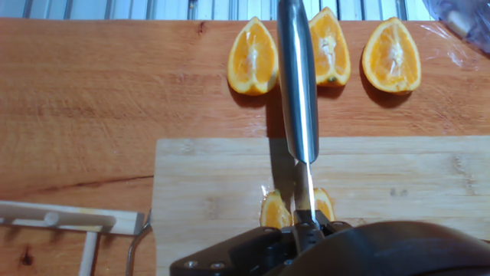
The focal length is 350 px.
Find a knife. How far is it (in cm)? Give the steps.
Location: (296, 60)
Edges: (283, 112), (317, 109)
Size in the image = √((317 − 283)² + (112 − 109)²) = 34 px
Real size ≈ 2.0 cm
Depth = focal length × real size ÷ size in the image = 350 × 2.0 ÷ 34 = 20.6 cm
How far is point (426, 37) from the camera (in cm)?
36.6
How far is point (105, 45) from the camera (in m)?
0.368
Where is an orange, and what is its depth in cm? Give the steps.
Location: (390, 54)
Edges: (364, 72), (415, 47)
Size in the image = √((415 − 364)² + (72 − 47)²) = 57 px
Real size ≈ 5.3 cm
Depth = focal length × real size ÷ size in the image = 350 × 5.3 ÷ 57 = 32.5 cm
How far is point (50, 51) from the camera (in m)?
0.366
